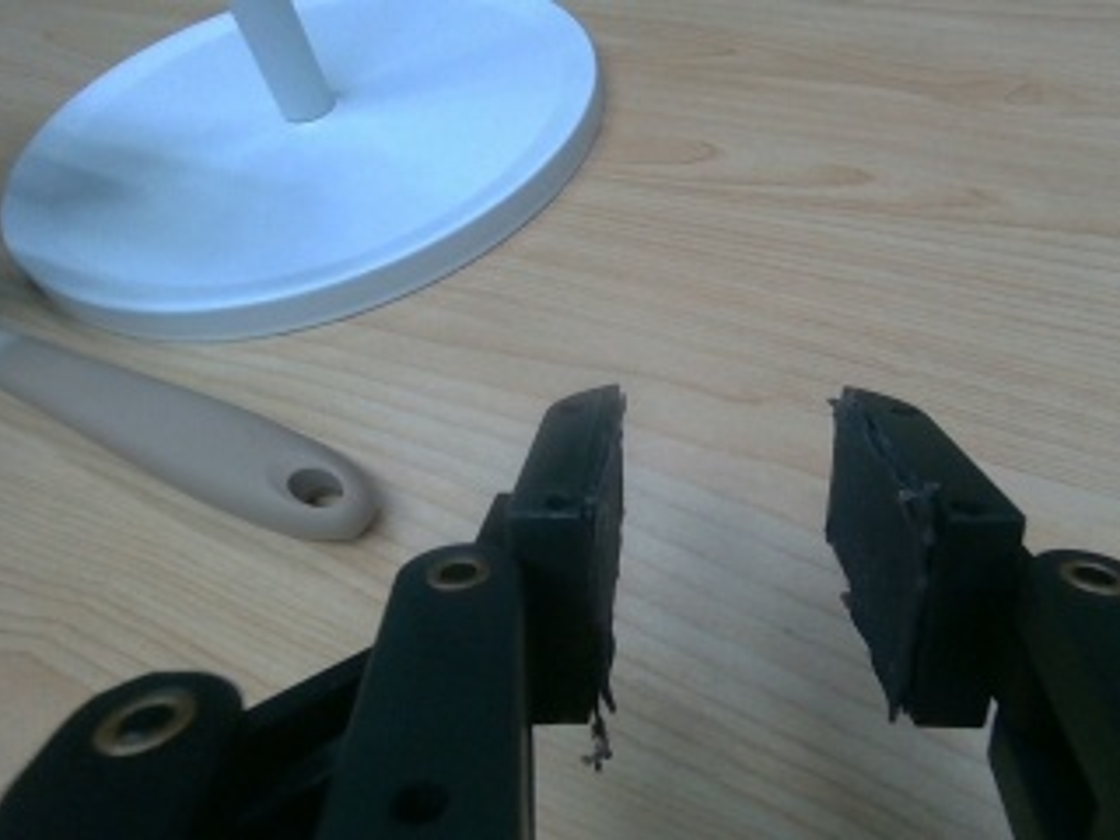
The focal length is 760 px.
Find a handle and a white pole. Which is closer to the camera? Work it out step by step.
Handle: pixel (208, 446), depth ≈ 17.5 cm
White pole: pixel (306, 96), depth ≈ 26.2 cm
Depths: 17.5 < 26.2
Answer: handle
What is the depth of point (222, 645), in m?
0.16
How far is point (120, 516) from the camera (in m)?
0.18
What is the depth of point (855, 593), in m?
0.10
